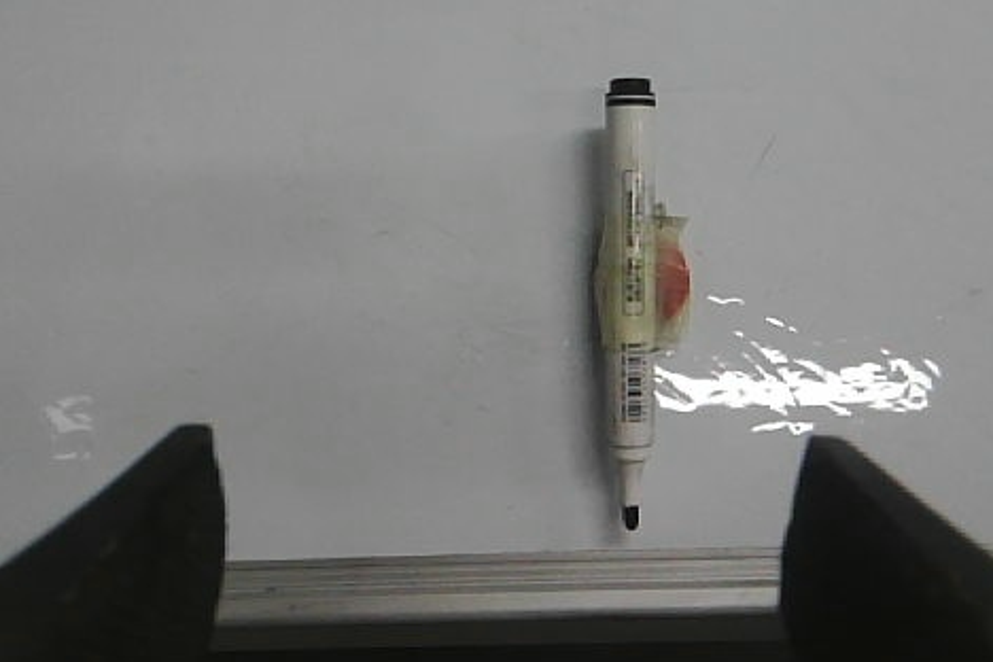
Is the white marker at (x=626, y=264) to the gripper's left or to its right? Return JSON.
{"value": "right"}
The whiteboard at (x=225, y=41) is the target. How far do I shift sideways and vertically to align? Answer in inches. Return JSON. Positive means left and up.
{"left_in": 3.5, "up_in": 0.1}
